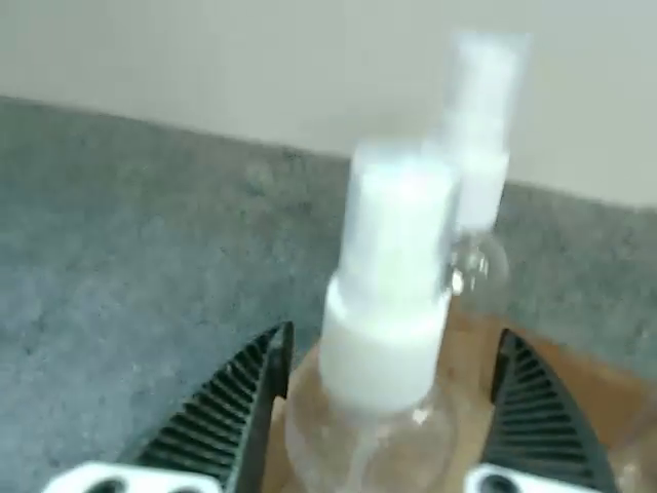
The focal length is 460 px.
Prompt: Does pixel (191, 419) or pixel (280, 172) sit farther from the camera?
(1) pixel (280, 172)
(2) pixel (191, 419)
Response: (1) pixel (280, 172)

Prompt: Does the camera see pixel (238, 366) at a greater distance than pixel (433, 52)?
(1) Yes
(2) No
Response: (2) No

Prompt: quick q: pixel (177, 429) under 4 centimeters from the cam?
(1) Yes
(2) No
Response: (2) No

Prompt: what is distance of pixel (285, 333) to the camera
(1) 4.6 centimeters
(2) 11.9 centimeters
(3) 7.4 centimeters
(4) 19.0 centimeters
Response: (2) 11.9 centimeters

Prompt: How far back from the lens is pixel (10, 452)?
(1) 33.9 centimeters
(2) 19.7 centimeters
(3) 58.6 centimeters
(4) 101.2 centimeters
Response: (2) 19.7 centimeters

